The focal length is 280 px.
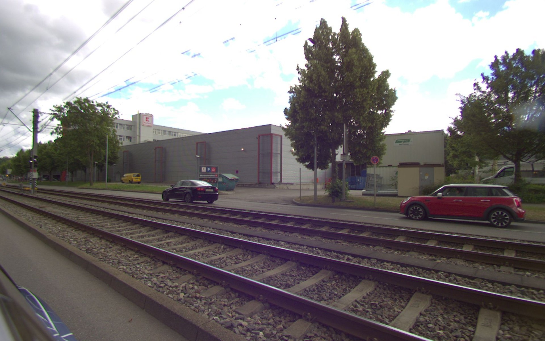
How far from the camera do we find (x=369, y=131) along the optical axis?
17871 mm

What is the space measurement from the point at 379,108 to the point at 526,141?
7.92m

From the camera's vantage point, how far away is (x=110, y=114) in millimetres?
50276

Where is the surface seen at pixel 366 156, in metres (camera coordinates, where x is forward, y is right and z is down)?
(19.09, 6.64, -0.85)

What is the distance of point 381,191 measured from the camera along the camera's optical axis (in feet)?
77.8

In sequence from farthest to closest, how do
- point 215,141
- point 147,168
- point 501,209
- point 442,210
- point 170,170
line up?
point 147,168 > point 170,170 > point 215,141 > point 442,210 > point 501,209

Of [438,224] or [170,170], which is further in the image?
[170,170]

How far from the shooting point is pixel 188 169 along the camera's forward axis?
55.6m

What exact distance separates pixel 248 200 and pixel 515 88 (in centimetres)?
1779

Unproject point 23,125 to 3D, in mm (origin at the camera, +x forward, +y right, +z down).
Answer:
(24713, -21344, -3742)

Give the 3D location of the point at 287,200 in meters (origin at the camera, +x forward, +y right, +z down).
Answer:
(20.48, 1.42, 2.19)

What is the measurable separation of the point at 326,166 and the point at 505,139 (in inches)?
415

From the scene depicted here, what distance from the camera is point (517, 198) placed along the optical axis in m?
9.15

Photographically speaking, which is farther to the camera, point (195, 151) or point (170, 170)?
point (170, 170)

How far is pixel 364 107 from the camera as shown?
1790cm

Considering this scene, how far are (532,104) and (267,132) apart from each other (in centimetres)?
3164

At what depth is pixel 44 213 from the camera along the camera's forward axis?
10.6 m

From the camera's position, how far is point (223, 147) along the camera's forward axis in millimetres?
49543

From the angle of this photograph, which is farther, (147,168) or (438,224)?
(147,168)

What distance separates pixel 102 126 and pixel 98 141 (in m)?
4.07

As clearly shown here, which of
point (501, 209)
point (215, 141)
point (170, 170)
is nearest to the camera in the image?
point (501, 209)

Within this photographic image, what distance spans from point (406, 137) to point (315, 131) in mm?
9267

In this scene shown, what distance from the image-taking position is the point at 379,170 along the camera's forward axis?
25236mm
